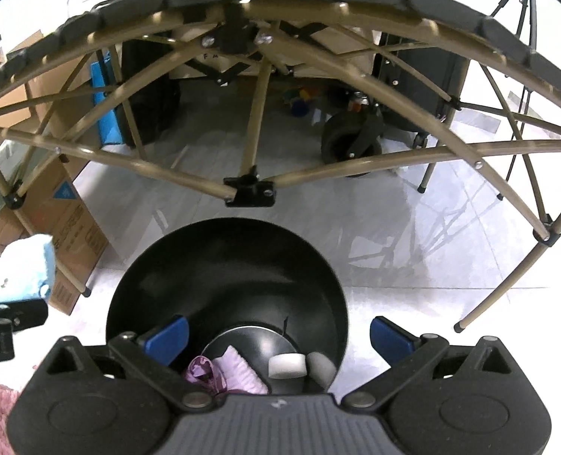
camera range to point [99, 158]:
22.2 cm
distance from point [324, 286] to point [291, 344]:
24.1 cm
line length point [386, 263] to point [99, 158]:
56.2 cm
